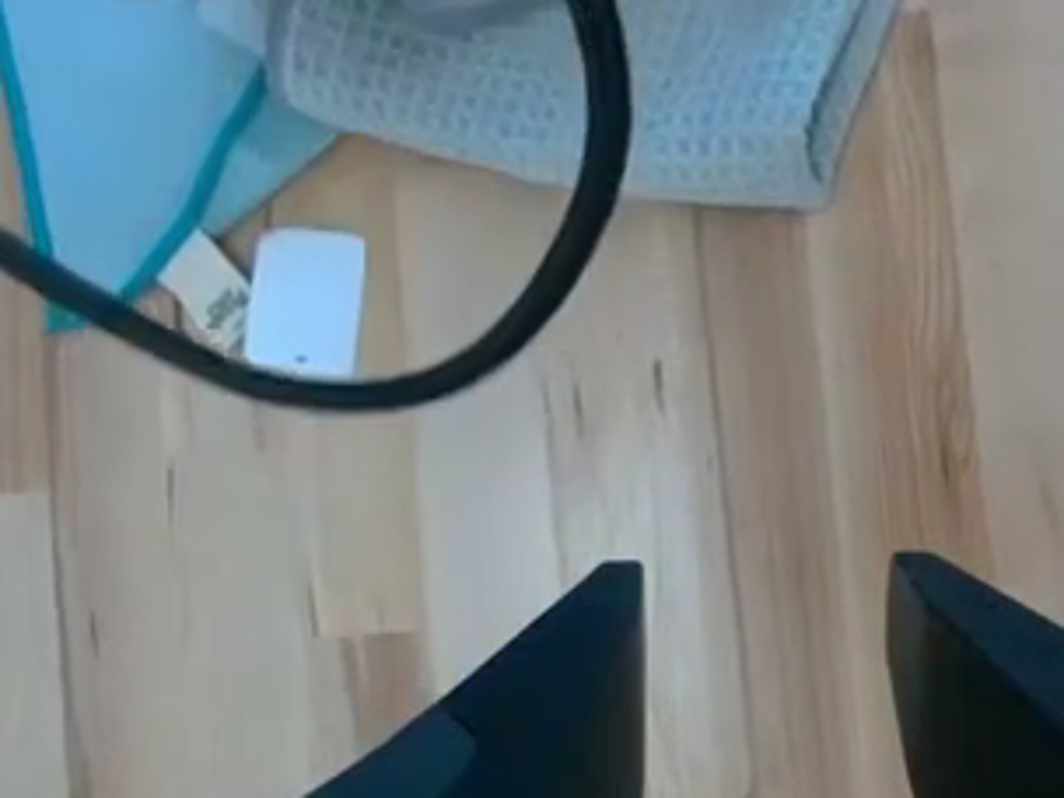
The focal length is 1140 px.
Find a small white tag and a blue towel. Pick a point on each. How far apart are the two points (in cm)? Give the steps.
Small white tag: at (306, 299), depth ≈ 37.2 cm
Blue towel: at (159, 134), depth ≈ 38.2 cm
Offset in the image plane ≈ 7.8 cm
Depth offset = 38.2 - 37.2 = 1.0 cm
Total distance = sqrt(offset in the image plane^2 + depth offset^2) = sqrt(7.8^2 + 1.0^2) = 7.9 cm
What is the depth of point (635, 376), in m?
0.35
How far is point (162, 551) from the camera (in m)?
0.38
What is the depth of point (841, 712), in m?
0.34
